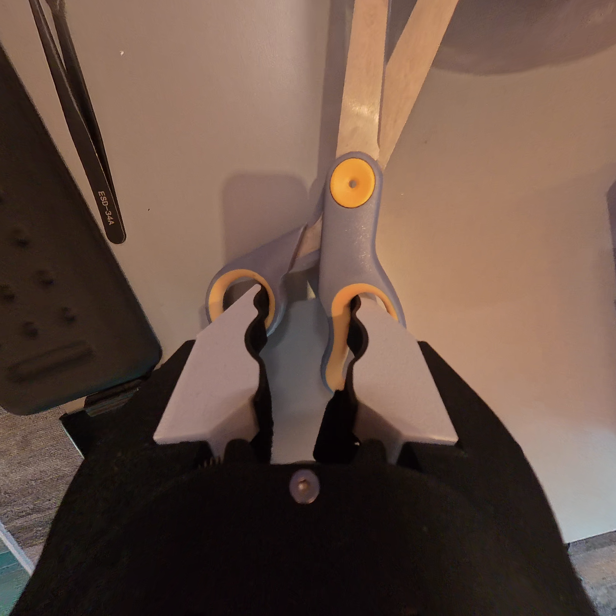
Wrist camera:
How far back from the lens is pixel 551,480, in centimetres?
Its depth is about 18.5 centimetres.
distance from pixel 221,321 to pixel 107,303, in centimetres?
roughly 8.9 centimetres
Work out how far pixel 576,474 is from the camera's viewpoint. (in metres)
0.184 metres.
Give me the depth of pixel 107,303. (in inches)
The camera is 5.6 inches from pixel 107,303.
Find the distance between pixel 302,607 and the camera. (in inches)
I'd say 1.4 inches.
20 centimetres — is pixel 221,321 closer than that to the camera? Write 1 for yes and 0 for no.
1
